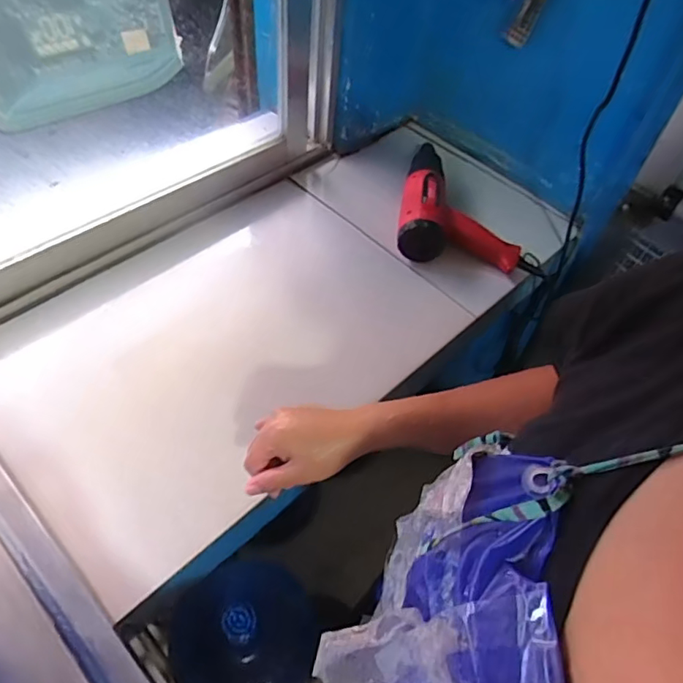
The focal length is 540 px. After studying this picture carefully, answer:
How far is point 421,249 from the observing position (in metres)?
0.813

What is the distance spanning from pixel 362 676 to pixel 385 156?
0.860 metres

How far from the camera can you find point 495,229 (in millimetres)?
963

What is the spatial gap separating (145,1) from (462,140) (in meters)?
0.605

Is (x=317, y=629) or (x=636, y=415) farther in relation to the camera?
(x=317, y=629)

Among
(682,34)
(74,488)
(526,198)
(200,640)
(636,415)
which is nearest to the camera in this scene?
(636,415)

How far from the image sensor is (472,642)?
0.248 meters

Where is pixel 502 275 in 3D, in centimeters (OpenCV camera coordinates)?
(24.9, -10.2, 83.6)

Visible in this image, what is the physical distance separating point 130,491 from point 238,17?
85.0 centimetres

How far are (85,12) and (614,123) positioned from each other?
69.1cm

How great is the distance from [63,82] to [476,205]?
0.661m

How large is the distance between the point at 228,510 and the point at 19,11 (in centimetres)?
55.1

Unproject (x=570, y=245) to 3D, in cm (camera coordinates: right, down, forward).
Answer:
(39.0, -16.4, 92.5)

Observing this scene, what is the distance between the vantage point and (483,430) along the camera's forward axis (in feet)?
1.609

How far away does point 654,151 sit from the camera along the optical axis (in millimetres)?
729

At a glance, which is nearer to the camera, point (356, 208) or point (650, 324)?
point (650, 324)

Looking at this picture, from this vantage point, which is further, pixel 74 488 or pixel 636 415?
pixel 74 488

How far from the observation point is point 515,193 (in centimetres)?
96.2

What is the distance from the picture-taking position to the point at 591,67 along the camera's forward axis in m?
0.851

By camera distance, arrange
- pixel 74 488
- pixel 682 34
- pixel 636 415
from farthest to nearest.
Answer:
pixel 682 34 → pixel 74 488 → pixel 636 415

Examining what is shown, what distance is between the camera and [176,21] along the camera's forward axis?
0.647m

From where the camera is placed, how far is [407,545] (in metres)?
0.423

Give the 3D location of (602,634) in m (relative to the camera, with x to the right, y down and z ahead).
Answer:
(0.110, 0.124, 0.229)
